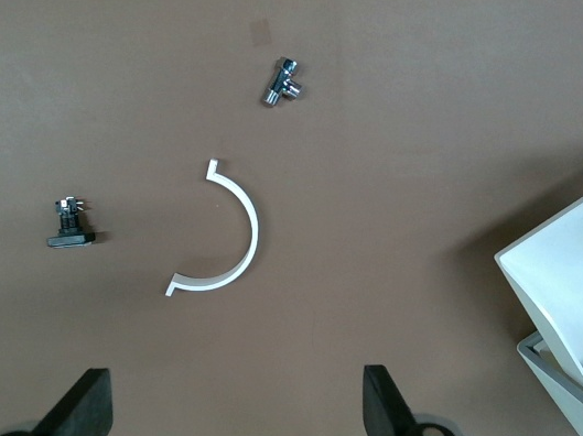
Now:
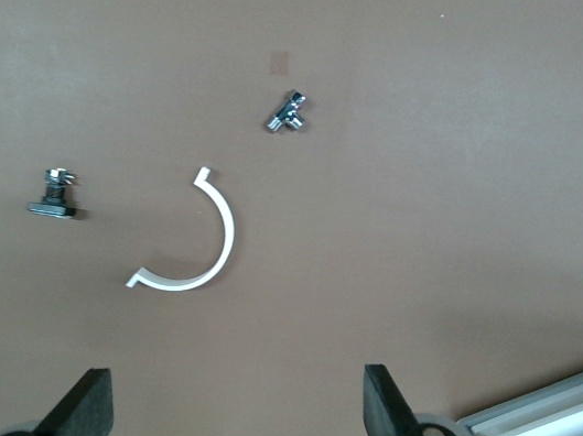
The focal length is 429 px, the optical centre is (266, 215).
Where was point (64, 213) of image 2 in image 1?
[84, 240]
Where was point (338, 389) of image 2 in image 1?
[396, 342]
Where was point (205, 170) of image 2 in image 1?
[213, 162]
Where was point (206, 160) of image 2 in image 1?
[211, 151]
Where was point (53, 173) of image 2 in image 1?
[63, 203]
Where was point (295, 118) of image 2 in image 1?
[292, 86]
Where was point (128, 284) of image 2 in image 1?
[166, 293]
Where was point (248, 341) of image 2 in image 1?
[297, 319]
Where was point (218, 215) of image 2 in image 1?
[238, 203]
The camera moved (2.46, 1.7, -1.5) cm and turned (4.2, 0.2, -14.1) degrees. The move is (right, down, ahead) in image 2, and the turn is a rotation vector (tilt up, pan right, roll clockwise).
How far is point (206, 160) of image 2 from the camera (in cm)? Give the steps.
Match in image 1: (211, 151)
Lens distortion: small
With the camera's turn undone = (211, 151) rotated by (-4.2, -0.2, 14.1) degrees = (223, 171)
Parallax in x = 223 - 206 = 17 px
Pixels from centre = 223 - 266 = -43 px
Depth = (focal length × move right - pixels from centre × move ahead) / parallax = (429 × 2.46 - (-43) × (-1.5)) / 17 = (1055.34 - 64.5) / 17 = 990.84 / 17 = 58.3 cm
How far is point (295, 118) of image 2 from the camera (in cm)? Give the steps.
Match in image 1: (292, 86)
Lens distortion: small
With the camera's turn undone = (292, 86) rotated by (-4.2, -0.2, 14.1) degrees = (316, 129)
Parallax in x = 316 - 295 = 21 px
Pixels from centre = 316 - 266 = 50 px
Depth = (focal length × move right - pixels from centre × move ahead) / parallax = (429 × 2.46 - 50 × (-1.5)) / 21 = (1055.34 - (-75)) / 21 = 1130.34 / 21 = 53.8 cm
